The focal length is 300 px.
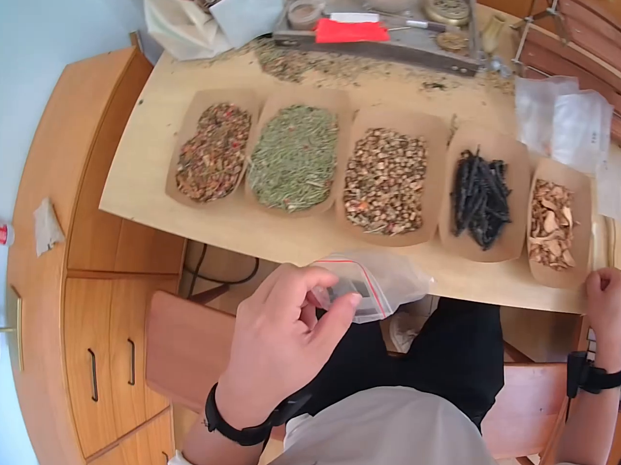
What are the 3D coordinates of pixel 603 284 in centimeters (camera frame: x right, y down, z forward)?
(41.0, 8.4, 26.6)

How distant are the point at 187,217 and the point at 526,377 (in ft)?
2.584

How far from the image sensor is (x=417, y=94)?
1.218 ft

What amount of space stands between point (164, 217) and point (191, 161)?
3.61 inches

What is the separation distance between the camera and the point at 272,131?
36.9 cm

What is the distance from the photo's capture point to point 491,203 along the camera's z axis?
0.326 m

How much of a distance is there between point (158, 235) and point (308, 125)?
2.578 feet

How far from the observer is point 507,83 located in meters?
0.351

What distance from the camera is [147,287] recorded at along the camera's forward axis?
92.1 centimetres

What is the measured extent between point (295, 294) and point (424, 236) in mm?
179

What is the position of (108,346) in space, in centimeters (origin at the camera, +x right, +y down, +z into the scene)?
(-62.7, 34.8, 70.8)

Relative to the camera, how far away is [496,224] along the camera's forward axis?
1.054 ft

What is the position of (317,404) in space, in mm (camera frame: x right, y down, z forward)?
(3, 277, 424)

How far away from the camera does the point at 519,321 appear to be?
1.035 meters

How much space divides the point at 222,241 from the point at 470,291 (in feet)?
1.058

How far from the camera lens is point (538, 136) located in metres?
0.320

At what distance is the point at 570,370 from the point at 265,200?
0.489 metres

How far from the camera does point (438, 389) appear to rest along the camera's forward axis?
429mm
